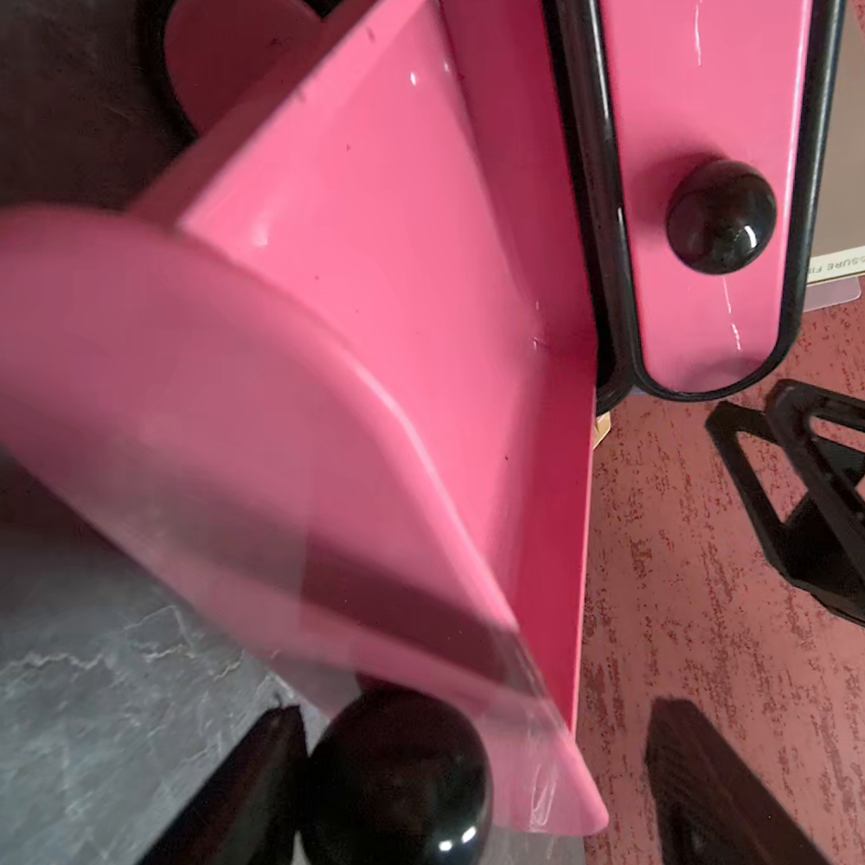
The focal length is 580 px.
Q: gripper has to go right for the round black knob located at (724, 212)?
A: Yes.
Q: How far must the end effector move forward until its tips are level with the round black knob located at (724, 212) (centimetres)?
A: 10.6 cm.
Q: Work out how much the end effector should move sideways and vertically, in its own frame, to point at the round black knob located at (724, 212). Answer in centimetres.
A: Right by 6.9 cm and up by 5.8 cm.
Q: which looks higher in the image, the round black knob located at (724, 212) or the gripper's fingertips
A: The round black knob located at (724, 212).
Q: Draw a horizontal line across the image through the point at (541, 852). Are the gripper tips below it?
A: No.
